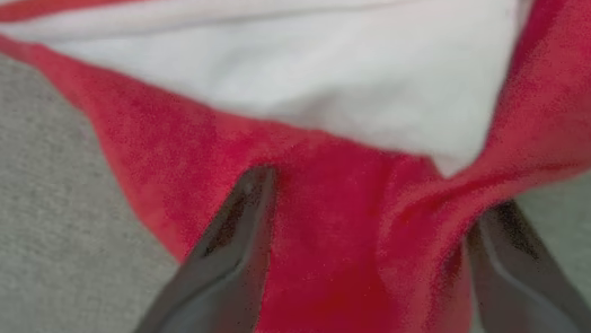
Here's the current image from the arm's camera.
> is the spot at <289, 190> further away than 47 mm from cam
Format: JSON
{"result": true}
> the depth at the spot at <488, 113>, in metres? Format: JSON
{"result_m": 0.093}
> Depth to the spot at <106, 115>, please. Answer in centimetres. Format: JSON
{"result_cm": 12.2}
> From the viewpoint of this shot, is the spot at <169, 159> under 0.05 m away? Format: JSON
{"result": false}
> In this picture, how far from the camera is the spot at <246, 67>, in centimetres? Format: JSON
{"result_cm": 10.1}
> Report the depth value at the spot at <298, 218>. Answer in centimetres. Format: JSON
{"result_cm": 11.6}
